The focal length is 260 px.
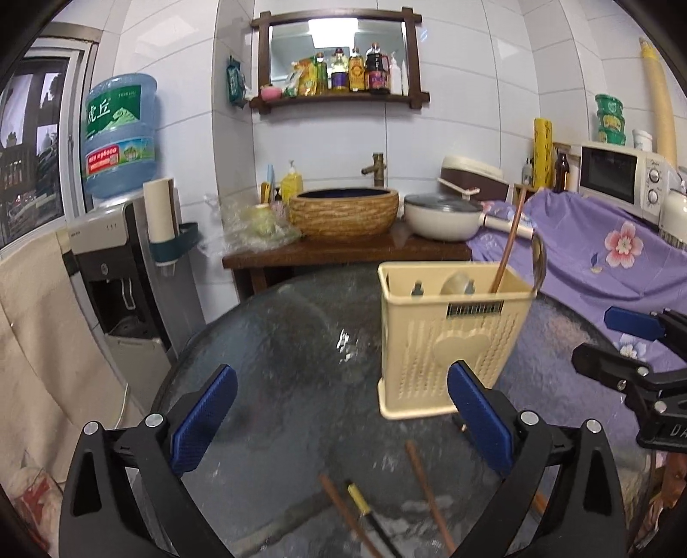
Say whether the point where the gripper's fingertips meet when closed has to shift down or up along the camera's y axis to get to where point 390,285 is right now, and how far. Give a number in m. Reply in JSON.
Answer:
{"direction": "up", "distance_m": 0.038}

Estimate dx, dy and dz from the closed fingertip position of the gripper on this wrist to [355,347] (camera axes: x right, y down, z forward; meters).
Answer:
(0.019, 0.053, 0.255)

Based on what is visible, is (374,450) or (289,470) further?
(374,450)

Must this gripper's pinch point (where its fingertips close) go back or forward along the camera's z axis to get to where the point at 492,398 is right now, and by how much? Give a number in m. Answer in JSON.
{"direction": "back", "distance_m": 0.055}

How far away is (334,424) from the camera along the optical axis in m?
0.265

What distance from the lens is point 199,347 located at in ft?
1.260

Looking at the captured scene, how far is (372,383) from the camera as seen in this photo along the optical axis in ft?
1.048

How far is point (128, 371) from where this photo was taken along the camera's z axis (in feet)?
2.329

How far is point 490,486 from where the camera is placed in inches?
6.71

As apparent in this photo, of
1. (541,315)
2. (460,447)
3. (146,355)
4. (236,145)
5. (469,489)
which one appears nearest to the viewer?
(469,489)

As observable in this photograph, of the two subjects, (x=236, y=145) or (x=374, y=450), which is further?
(x=236, y=145)

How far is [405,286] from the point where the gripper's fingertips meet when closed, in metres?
0.148

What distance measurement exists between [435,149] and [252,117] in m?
0.849

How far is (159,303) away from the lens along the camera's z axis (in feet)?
2.142

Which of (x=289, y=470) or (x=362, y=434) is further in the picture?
(x=362, y=434)

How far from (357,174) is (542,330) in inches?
38.37

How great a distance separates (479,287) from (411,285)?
0.079m

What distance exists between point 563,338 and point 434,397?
0.319 meters

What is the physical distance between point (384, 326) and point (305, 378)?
0.507 feet

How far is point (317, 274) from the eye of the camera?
2.059 ft

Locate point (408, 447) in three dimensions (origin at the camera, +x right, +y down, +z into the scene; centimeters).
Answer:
(6.6, 16.1, 22.6)

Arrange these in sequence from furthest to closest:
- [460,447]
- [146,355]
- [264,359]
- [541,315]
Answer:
[146,355] → [541,315] → [264,359] → [460,447]

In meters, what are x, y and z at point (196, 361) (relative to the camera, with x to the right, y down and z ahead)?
(-0.229, 0.114, 0.356)

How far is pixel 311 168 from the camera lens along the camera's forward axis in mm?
1080

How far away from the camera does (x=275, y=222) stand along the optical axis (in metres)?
0.829

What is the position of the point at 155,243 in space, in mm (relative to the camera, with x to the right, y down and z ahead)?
(-511, -122, 575)

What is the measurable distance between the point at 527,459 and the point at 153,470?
0.097m
